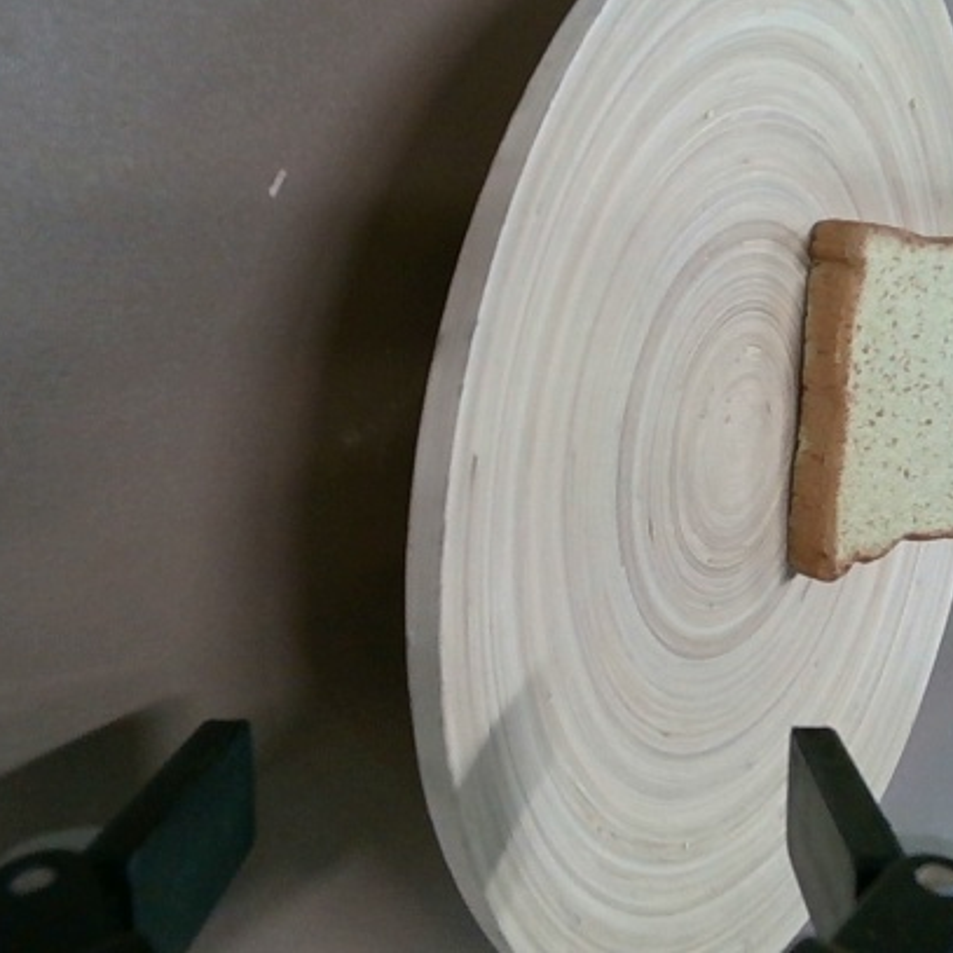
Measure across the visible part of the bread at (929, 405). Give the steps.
Physical size: about 10.3 cm
Opposite edges: (919, 537), (942, 240)
Size in the image = sqrt((942 - 919)^2 + (537 - 240)^2) = 298 px
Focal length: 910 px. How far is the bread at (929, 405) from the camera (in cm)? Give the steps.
Distance = focal length * physical size / size in the image = 910 * 10.3 / 298 = 31.5 cm
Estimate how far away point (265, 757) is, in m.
0.170
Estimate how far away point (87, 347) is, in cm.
13.7
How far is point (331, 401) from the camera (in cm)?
17.3
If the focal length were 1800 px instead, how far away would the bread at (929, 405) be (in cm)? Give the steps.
Distance = focal length * physical size / size in the image = 1800 * 10.3 / 298 = 62.2 cm
